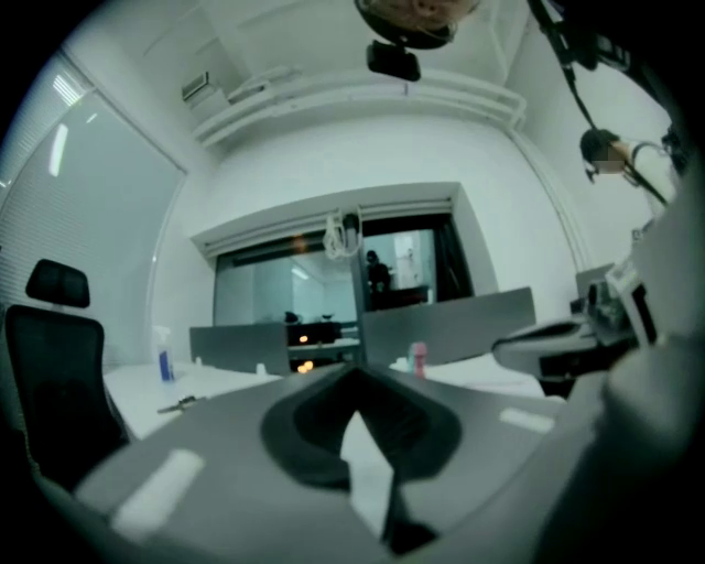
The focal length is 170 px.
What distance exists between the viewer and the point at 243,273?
1448 mm

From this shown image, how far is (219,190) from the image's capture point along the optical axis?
3.698 ft

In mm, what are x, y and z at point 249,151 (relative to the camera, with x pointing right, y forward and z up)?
(-1035, 1223, 1302)

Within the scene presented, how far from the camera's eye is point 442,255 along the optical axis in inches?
48.67

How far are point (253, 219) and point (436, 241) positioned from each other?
4.705 feet

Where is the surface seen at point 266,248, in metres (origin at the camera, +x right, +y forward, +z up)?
(-0.851, 1.474, 0.333)

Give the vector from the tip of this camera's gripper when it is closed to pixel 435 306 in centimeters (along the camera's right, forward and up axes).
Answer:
(30.7, 49.2, -4.0)

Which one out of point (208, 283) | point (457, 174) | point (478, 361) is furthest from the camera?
point (208, 283)

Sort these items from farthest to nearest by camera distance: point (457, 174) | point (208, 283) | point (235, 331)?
1. point (208, 283)
2. point (457, 174)
3. point (235, 331)

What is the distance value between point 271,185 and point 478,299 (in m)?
1.426

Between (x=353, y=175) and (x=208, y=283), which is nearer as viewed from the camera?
(x=353, y=175)

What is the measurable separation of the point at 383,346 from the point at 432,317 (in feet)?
0.711

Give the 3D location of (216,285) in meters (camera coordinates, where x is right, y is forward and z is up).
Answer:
(-1.310, 1.315, -0.029)

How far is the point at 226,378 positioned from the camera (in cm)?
58.9

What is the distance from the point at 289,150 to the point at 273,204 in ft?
2.022

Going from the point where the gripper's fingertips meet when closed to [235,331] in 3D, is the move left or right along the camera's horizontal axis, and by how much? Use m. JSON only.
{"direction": "left", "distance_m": 0.613}

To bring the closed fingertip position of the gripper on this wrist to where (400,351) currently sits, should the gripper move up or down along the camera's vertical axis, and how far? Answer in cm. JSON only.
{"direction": "down", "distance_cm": 21.1}

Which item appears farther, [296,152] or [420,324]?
[296,152]

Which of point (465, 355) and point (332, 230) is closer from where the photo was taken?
point (465, 355)

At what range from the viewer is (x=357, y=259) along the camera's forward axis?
1.090 meters

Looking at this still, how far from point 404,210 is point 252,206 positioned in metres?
1.073

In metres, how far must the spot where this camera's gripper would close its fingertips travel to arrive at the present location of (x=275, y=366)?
0.730

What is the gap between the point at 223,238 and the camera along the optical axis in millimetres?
1156

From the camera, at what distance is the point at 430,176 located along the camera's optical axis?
3.033 ft

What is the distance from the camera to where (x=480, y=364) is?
47.3 centimetres

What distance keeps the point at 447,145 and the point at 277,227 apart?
1.492 m

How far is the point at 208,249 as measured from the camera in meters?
1.176
